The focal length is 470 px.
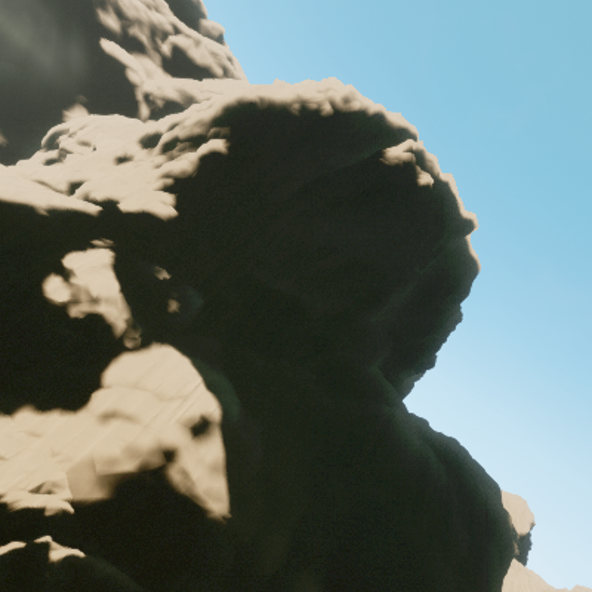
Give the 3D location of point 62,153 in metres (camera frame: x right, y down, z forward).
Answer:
(-22.29, -14.01, 48.19)

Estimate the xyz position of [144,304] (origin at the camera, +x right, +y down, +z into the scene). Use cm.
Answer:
(-891, 38, 2967)

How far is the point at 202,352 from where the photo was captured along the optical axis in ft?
103

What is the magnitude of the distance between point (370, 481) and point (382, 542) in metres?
4.13

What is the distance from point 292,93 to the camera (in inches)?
1350

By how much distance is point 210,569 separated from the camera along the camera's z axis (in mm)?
25987

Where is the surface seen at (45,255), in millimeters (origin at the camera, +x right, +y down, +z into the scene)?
(-13273, -2292, 27086)

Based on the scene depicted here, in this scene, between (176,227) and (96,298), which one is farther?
(176,227)

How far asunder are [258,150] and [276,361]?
1542 centimetres

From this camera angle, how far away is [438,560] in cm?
3414

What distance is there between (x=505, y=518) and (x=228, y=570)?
2515cm

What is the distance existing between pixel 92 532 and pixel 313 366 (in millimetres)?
19624

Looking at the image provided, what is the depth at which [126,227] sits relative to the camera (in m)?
30.7

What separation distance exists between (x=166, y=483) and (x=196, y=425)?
310 cm

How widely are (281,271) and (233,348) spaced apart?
295 inches

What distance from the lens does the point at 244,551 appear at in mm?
27943

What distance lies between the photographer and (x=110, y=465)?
76.7 feet

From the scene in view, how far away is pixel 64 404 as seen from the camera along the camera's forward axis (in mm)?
25009

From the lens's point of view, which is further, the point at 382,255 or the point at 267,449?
the point at 382,255

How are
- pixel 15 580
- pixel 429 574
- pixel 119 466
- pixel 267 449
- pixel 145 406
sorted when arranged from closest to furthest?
pixel 15 580, pixel 119 466, pixel 145 406, pixel 267 449, pixel 429 574

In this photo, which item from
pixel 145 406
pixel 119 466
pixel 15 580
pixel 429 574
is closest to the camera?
pixel 15 580

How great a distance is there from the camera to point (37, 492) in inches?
856

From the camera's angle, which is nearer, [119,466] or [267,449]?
[119,466]
